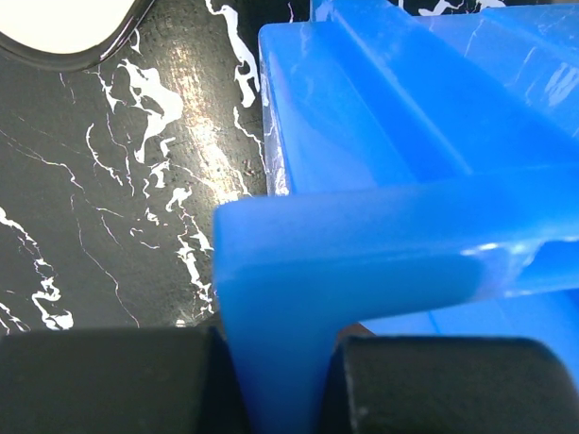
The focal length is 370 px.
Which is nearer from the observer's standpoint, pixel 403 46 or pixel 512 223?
pixel 512 223

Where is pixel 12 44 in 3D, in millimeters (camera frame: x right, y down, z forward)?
(-130, -81, 175)

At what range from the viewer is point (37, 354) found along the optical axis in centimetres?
4.1

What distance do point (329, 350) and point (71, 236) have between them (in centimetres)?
24.6

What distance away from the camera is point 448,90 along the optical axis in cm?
9.4

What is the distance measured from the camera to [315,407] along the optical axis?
0.225ft

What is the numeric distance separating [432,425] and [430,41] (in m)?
0.124

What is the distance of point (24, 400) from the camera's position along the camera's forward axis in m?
0.037

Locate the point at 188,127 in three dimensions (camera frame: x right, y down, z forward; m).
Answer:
(-0.060, -0.053, 0.220)

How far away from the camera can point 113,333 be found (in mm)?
43

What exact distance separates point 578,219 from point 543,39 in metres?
0.122

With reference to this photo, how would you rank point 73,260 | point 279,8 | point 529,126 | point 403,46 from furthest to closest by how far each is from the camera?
point 73,260 > point 279,8 > point 403,46 > point 529,126

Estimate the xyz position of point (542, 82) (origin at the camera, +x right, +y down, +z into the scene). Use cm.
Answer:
(7.6, -4.0, 10.9)

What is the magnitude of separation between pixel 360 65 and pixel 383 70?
0.013 metres

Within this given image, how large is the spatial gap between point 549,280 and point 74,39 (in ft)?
0.685

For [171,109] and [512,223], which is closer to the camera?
[512,223]

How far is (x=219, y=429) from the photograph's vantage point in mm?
45

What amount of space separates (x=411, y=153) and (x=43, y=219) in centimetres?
24.7

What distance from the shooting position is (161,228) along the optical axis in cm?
25.4

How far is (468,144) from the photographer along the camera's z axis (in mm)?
74

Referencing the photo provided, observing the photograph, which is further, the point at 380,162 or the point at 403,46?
the point at 403,46

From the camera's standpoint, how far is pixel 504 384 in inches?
1.50

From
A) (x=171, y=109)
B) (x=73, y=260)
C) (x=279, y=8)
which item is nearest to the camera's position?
(x=279, y=8)
